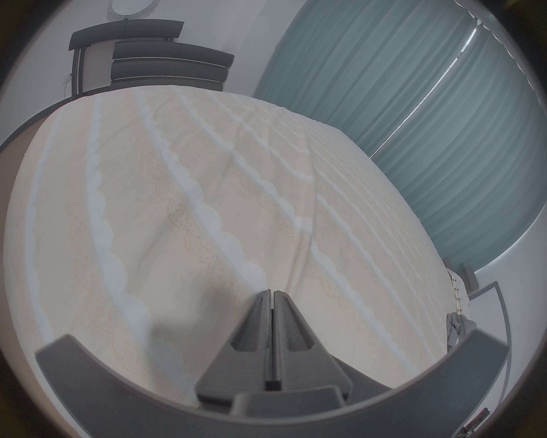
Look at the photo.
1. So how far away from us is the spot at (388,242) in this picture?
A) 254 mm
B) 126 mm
A) 254 mm
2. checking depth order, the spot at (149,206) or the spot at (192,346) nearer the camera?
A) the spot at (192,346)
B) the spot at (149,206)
A) the spot at (192,346)
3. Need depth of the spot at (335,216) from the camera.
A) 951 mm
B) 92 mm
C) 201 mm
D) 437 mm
C) 201 mm
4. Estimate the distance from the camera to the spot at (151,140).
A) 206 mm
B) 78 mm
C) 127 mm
C) 127 mm
